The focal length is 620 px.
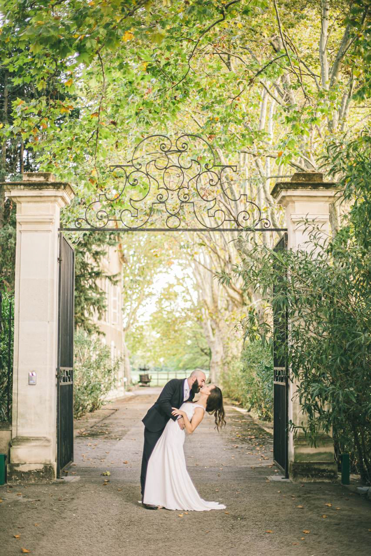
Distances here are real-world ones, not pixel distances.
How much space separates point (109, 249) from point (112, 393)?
323 inches

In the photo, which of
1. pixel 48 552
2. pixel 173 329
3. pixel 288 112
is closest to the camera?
pixel 48 552

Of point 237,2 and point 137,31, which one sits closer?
point 137,31

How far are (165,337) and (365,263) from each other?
4333cm

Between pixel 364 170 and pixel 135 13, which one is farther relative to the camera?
pixel 135 13

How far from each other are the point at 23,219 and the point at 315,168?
5.63 meters

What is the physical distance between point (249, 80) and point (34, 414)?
6913 mm

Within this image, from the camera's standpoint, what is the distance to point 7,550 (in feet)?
19.3

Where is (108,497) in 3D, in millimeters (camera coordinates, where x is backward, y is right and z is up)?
(-8102, -1000, -2857)

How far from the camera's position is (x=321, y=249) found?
8.99 metres

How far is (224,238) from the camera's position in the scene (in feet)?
66.1

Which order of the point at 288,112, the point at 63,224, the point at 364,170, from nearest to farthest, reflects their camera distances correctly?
the point at 364,170, the point at 288,112, the point at 63,224

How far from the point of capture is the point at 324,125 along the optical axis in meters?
16.2

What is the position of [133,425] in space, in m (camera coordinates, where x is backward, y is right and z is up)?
(-17.66, -1.47, -4.19)

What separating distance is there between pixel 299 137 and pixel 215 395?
7.28 metres

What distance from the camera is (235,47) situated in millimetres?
12625

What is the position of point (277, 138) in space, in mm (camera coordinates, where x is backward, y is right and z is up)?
(-18234, 2684, 4077)

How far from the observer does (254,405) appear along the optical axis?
18516 mm

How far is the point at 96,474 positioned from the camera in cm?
975

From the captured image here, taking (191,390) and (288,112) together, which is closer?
(191,390)

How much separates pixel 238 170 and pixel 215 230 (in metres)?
8.18

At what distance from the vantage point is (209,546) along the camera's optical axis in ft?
19.8

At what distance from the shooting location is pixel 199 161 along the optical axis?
41.4ft
